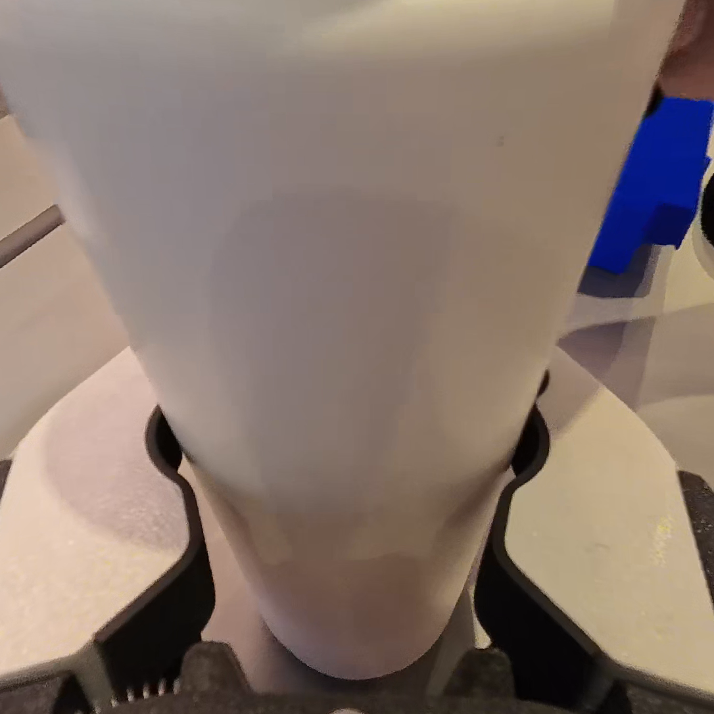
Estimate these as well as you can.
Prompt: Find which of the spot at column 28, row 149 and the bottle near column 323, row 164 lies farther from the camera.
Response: spot at column 28, row 149

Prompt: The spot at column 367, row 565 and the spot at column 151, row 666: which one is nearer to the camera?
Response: spot at column 151, row 666

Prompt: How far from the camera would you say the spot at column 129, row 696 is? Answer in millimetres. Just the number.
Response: 65

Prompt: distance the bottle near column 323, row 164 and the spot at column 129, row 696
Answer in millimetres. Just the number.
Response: 67

